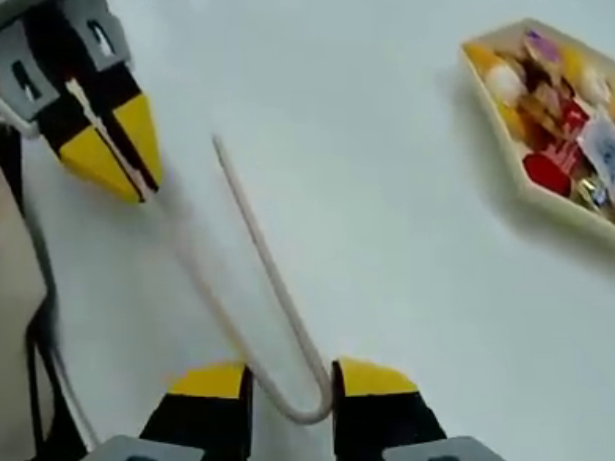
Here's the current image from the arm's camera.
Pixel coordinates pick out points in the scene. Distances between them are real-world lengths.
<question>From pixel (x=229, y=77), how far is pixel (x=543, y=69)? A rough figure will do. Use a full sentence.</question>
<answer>Pixel (x=543, y=69) lies at a distance from pixel (x=229, y=77) of about 24 centimeters.</answer>
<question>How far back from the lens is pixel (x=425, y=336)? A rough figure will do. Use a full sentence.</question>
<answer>In this image, the depth of pixel (x=425, y=336) is roughly 14 centimeters.</answer>
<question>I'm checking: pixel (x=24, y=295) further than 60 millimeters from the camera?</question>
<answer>Yep</answer>
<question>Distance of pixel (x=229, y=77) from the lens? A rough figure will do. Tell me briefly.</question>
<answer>In camera coordinates, pixel (x=229, y=77) has a depth of 23 centimeters.</answer>
